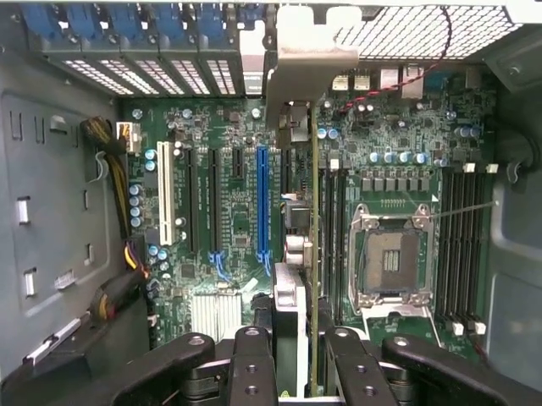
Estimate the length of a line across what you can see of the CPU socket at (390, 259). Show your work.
True span ≈ 7.7 cm
Edge pixels: (348, 259), (432, 259)
Span in pixels = 432 - 348 = 84 px
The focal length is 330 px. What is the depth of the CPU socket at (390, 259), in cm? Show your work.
Distance = focal length · true span / span in pixels = 330 · 7.7 / 84 = 30.2 cm
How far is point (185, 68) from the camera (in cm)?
20.4
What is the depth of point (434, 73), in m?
0.270
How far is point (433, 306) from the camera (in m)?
0.306
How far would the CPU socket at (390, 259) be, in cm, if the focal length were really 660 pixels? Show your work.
Distance = focal length · true span / span in pixels = 660 · 7.7 / 84 = 60.5 cm
